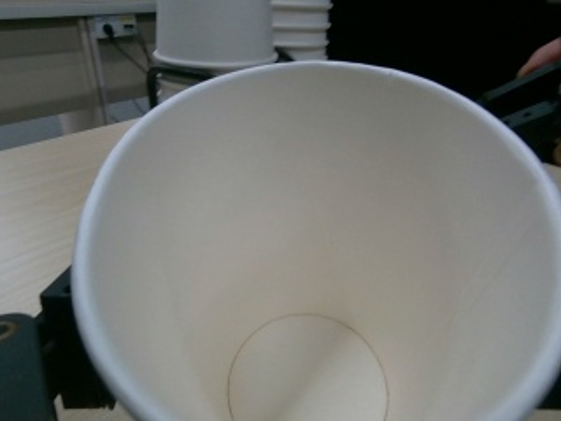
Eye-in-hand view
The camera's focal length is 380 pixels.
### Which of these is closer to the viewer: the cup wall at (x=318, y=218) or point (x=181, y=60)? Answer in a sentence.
Of the cup wall at (x=318, y=218) and point (x=181, y=60), the camera is closer to the cup wall at (x=318, y=218).

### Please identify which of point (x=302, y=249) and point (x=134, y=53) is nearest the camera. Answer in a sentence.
Between point (x=302, y=249) and point (x=134, y=53), the one closer to the camera is point (x=302, y=249).

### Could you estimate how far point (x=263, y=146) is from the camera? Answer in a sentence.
The distance between the lens and point (x=263, y=146) is 96 mm.

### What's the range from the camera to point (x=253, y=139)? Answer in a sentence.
In this image, the depth of point (x=253, y=139) is roughly 95 mm.

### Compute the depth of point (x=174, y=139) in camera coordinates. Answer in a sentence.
From where the picture was taken, point (x=174, y=139) is about 82 mm away.

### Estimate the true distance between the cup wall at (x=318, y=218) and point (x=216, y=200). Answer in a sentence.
distance from the cup wall at (x=318, y=218) to point (x=216, y=200) is roughly 31 mm

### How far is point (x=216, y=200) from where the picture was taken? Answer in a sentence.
The estimated depth of point (x=216, y=200) from the camera is 96 mm.

